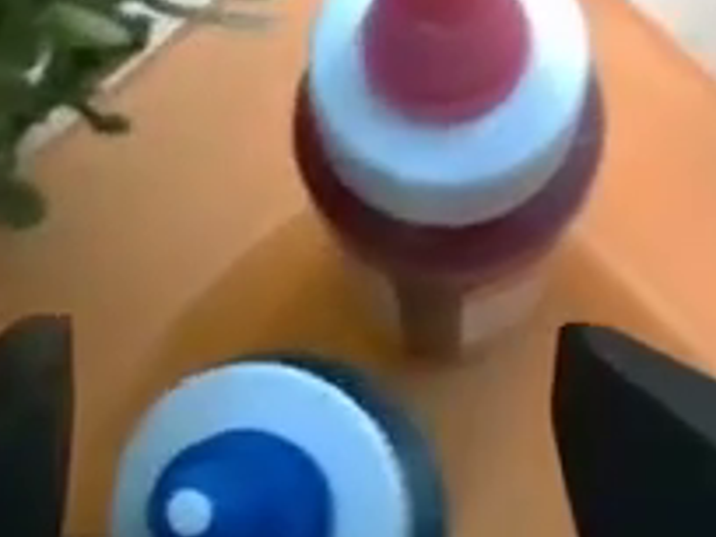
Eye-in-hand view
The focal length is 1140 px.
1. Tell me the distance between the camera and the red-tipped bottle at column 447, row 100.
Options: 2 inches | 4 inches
4 inches
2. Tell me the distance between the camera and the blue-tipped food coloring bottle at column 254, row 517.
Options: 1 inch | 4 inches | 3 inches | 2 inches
4 inches
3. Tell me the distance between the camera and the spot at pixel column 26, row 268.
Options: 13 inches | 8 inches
8 inches
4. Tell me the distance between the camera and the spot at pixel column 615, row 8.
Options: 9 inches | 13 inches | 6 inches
9 inches
